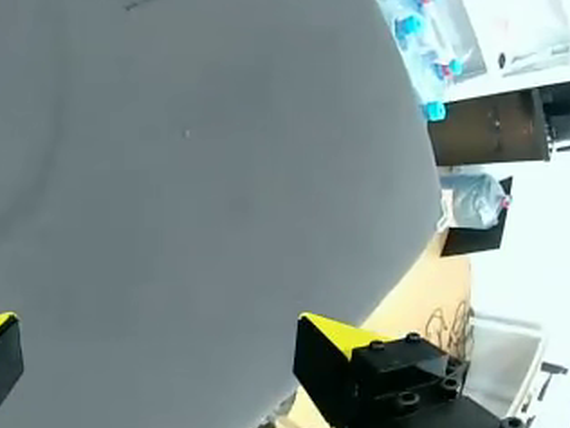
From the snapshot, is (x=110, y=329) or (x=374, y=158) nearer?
(x=110, y=329)

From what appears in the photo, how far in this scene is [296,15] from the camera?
1.105 ft

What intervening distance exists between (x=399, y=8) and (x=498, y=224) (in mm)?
1112

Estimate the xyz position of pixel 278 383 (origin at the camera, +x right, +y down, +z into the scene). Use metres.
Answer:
(0.002, 0.163, 0.345)

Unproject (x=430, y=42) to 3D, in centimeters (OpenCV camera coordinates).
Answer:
(55.7, -57.9, 120.4)

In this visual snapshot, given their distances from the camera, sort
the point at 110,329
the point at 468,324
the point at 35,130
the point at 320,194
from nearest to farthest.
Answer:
the point at 35,130 < the point at 110,329 < the point at 320,194 < the point at 468,324

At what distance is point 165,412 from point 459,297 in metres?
2.240

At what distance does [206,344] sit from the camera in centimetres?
29.3

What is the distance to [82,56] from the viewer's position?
0.218 m

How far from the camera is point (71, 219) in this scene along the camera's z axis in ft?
0.730

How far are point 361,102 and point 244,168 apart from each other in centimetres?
16.9

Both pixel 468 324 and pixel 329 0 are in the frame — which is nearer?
pixel 329 0

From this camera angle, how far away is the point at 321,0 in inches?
14.14

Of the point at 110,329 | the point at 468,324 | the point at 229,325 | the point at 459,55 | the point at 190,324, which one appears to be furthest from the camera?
the point at 468,324

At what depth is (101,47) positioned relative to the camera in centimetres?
22.6

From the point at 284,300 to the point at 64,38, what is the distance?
0.279 metres

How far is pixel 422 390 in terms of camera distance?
76 mm

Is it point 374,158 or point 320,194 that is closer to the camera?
point 320,194

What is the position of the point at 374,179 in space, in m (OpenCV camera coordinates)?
(0.098, -0.035, 0.408)

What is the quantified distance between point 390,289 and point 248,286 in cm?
20.7

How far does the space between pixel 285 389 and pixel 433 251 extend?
5.567ft

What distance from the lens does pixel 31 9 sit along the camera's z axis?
19.1 centimetres

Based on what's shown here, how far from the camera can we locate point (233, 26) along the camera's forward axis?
293 millimetres
